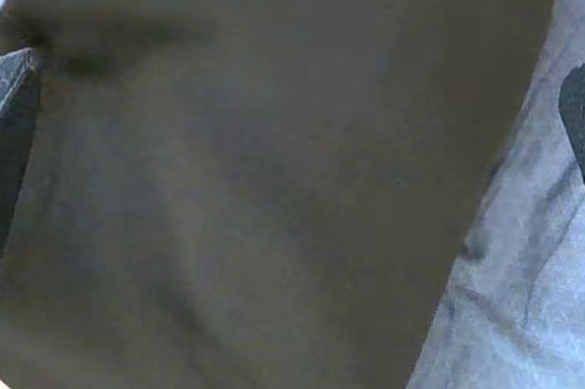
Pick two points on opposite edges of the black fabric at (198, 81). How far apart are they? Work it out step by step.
Physical span ≈ 20.7 cm
Edge pixels: (6, 5), (482, 195)
Span in pixels = √((482 − 6)² + (195 − 5)²) = 513 px
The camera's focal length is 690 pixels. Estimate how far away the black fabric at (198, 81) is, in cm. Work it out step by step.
Depth = focal length × physical span ÷ span in pixels = 690 × 20.7 ÷ 513 = 27.8 cm
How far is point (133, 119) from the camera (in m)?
0.273
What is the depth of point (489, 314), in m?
0.327
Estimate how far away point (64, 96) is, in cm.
28.0
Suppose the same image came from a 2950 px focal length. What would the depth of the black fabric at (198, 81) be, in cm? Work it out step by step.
Depth = focal length × physical span ÷ span in pixels = 2950 × 20.7 ÷ 513 = 119.0 cm
